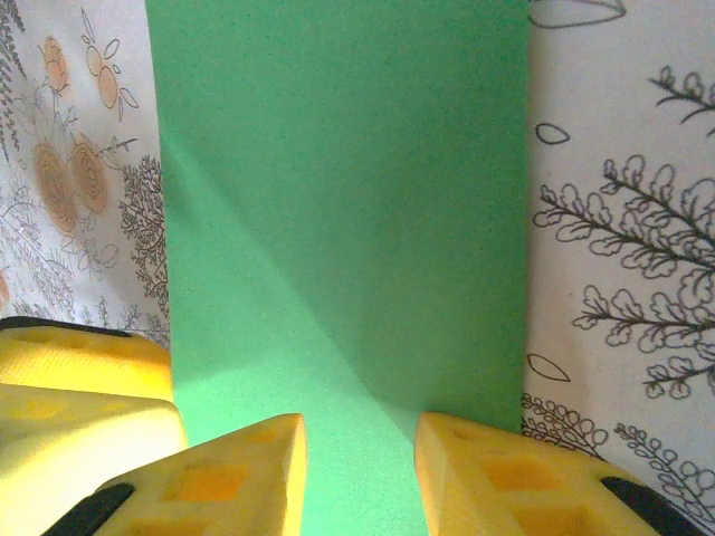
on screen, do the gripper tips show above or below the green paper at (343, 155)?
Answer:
below
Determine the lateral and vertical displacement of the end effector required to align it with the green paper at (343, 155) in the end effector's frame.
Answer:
0.004 metres left, 0.056 metres up
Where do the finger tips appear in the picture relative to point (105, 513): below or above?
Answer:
above
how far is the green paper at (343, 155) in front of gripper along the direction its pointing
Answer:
0.017 metres
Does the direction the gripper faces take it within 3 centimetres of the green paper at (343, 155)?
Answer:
no
